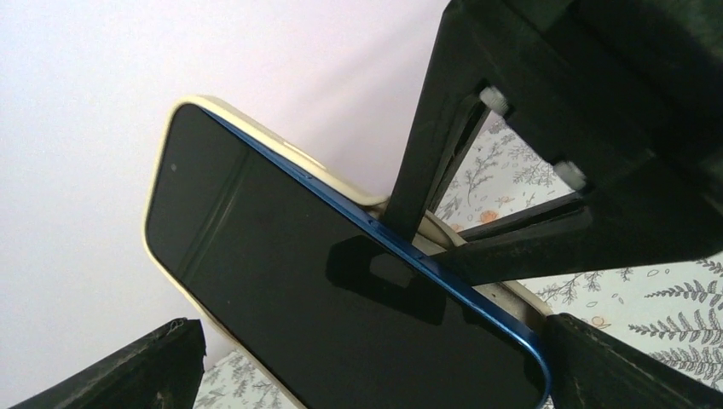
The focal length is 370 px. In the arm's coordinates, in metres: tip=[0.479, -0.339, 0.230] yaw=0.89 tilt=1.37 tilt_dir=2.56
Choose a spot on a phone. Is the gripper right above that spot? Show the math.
Phone: at (362, 327)
Going straight down, the gripper lands at: (401, 375)
Gap right in the image ≈ -0.008 m
Gap up in the image ≈ 0.012 m
Image right, in the arm's axes = (cos(yaw), sin(yaw)) = (cos(0.89), sin(0.89)) = (0.629, 0.777)
Image up, in the arm's axes = (-sin(yaw), cos(yaw)) = (-0.777, 0.629)
Move = gap right × image right + gap up × image up = -0.008 × (0.629, 0.777) + 0.012 × (-0.777, 0.629) = (-0.014, 0.001) m
Target = tip + move = (0.479, -0.339) + (-0.014, 0.001) = (0.465, -0.338) m
Distance to move = √((-0.014)² + 0.001²) = 0.014 m
Lined up (within 0.02 m)? 0.014 < 0.02, so yes
